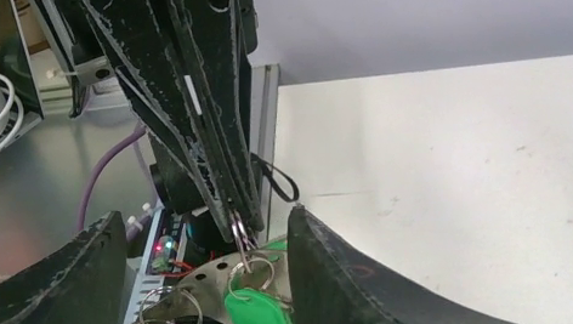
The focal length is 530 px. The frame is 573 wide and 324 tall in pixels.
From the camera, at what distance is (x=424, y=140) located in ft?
1.96

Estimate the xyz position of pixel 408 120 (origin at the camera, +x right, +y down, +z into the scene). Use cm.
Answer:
(13.6, -4.7, 62.4)

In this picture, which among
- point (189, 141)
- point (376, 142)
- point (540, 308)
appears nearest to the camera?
point (189, 141)

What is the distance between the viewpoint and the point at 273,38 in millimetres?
740

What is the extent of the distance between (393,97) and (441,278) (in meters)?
0.27

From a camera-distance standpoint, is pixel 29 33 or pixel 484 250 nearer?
pixel 484 250

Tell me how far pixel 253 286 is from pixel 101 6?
9.9 centimetres

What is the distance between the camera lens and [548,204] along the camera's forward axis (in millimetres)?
509

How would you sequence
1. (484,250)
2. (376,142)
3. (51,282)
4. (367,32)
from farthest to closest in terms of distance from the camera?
(367,32)
(376,142)
(484,250)
(51,282)

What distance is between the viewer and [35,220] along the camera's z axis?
578mm

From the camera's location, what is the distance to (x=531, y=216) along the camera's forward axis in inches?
19.70

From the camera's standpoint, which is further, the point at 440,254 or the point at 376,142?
the point at 376,142

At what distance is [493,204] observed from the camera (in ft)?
1.69

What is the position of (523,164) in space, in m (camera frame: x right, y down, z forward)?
(0.229, 0.002, 0.551)

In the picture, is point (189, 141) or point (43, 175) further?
point (43, 175)

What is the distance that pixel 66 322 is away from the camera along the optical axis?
0.08 m

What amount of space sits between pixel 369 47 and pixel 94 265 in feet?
2.25

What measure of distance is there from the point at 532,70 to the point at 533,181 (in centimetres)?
19.3

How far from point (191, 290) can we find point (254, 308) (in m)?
0.02

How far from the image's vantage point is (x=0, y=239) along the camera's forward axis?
56.0 centimetres

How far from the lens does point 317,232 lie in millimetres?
123

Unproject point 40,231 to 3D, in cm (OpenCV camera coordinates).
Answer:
(-28.0, 7.9, 56.4)

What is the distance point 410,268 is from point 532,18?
1.361 ft
